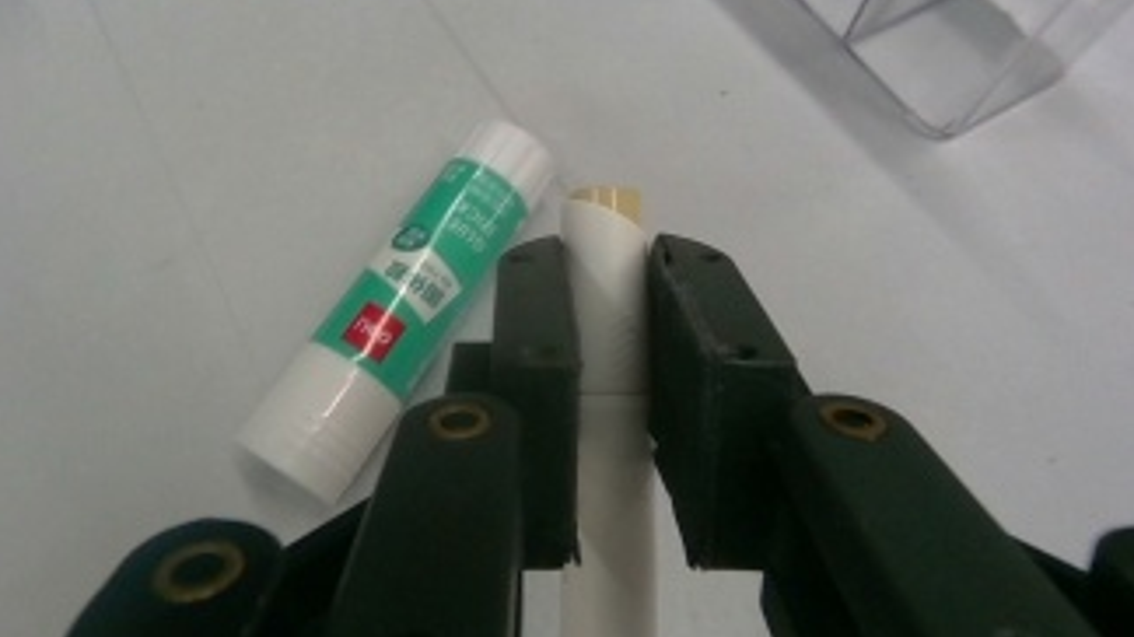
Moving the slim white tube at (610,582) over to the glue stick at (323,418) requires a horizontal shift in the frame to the left.
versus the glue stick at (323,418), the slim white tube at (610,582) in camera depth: closer
